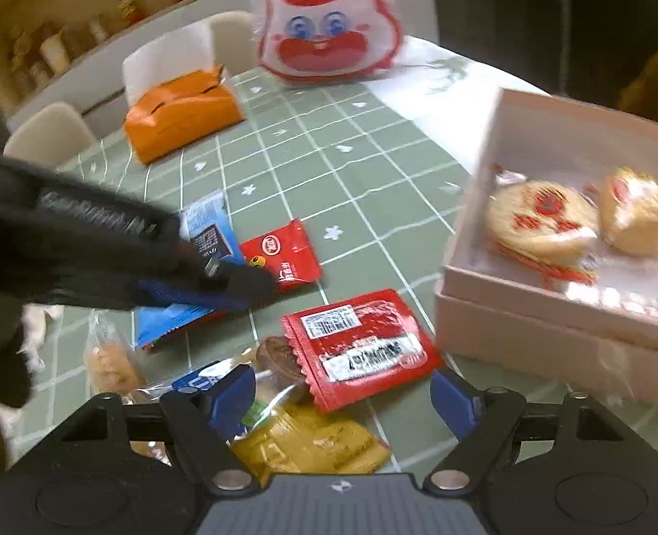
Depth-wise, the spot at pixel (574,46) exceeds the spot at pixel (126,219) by 1421 mm.
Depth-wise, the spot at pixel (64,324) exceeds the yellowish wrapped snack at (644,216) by 112 mm.
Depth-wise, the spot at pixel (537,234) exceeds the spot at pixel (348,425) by 29 mm.
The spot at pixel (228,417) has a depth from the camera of 98 mm.
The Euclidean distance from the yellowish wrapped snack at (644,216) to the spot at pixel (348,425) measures 221 mm.
